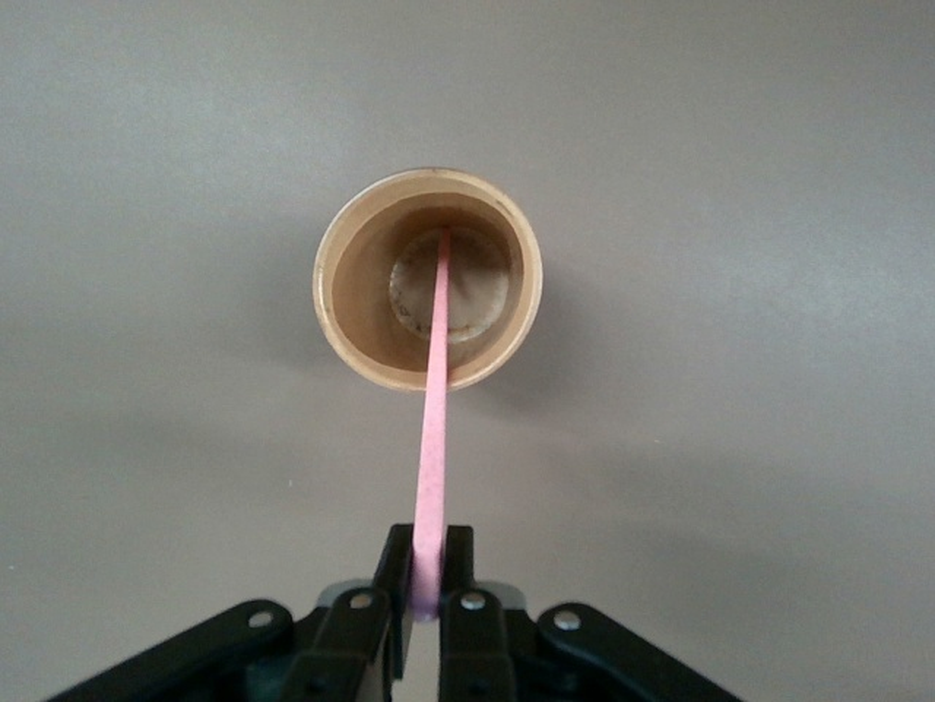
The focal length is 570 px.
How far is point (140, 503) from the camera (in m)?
0.345
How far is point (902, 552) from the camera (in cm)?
33.9
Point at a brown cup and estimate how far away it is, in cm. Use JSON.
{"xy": [371, 285], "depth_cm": 27.1}
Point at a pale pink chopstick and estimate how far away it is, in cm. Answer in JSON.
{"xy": [430, 493], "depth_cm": 15.7}
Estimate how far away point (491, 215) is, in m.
0.226
